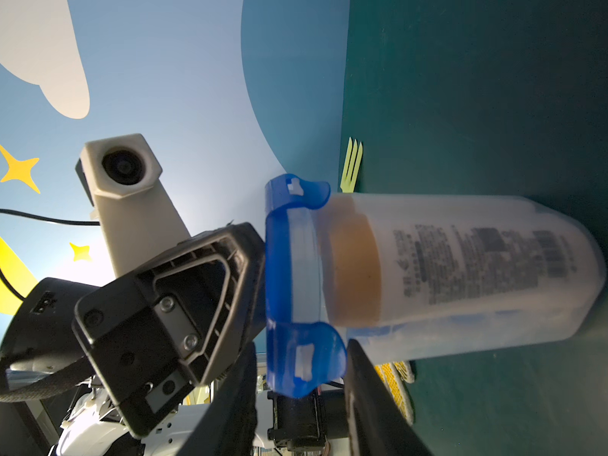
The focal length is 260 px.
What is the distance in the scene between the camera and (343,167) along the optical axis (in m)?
0.505

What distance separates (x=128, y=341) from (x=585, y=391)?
0.213 meters

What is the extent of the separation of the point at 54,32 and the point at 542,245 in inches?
28.46

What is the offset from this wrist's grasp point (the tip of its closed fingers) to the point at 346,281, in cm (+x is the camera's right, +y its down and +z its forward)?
(1.9, -2.7, 0.1)

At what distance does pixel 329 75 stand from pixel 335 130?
10.0 centimetres

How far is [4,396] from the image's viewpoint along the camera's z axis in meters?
0.155

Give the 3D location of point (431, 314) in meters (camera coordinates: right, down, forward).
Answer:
(0.050, 0.031, 0.105)

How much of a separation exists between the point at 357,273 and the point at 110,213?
0.131 meters

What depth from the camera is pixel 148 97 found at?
490 millimetres

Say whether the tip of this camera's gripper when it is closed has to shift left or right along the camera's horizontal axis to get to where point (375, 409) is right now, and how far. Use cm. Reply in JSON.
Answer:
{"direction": "right", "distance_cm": 2.1}

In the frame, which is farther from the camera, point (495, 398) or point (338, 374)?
point (495, 398)

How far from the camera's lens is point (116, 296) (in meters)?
0.122

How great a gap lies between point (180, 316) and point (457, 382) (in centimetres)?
21.2

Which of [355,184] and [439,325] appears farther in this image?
[355,184]

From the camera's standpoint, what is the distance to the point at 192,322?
0.127m

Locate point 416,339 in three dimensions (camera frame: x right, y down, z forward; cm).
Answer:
(4.6, 4.2, 11.0)

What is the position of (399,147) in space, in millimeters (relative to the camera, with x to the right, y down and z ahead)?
(104, -83, 278)

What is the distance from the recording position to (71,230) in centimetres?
58.1

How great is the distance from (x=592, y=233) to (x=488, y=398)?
12.2 cm

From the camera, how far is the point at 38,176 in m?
0.527

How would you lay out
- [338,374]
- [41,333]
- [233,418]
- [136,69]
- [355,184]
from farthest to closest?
[136,69], [355,184], [41,333], [338,374], [233,418]

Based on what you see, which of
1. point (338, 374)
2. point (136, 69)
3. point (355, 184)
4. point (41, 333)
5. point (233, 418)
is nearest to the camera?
point (233, 418)

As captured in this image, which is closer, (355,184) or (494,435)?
(494,435)

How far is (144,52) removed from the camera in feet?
1.501

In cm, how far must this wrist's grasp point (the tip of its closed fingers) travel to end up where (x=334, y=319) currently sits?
1.9

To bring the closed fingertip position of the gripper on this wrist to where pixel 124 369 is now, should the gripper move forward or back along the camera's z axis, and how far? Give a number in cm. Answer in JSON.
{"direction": "forward", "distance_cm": 2.1}

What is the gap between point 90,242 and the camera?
59.7 centimetres
